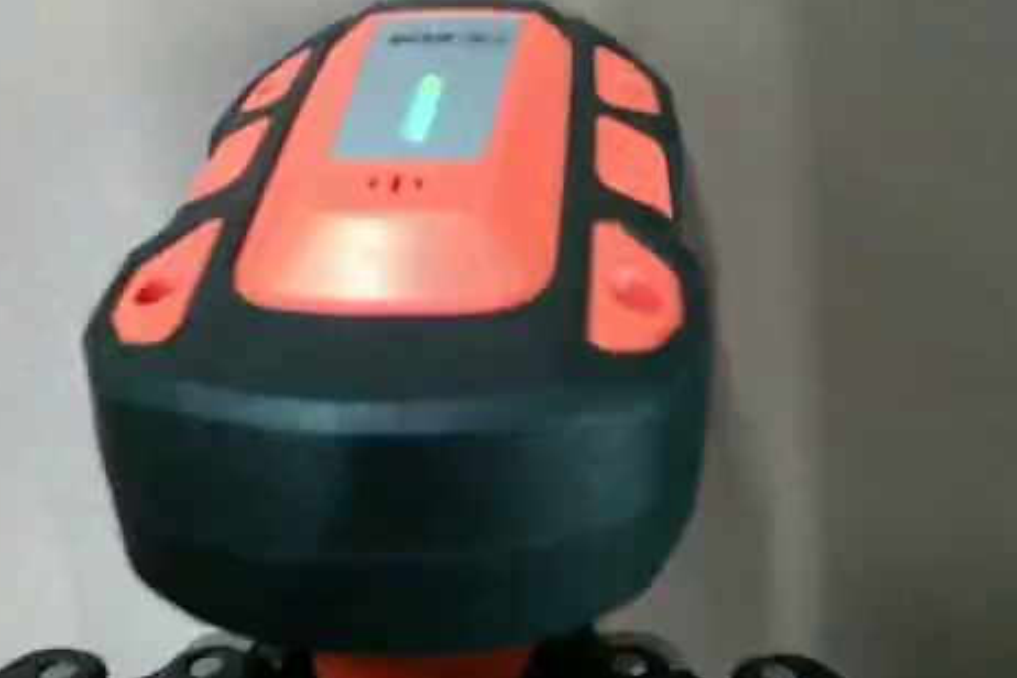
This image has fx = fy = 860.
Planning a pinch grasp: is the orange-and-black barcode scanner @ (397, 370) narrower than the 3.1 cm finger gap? nope
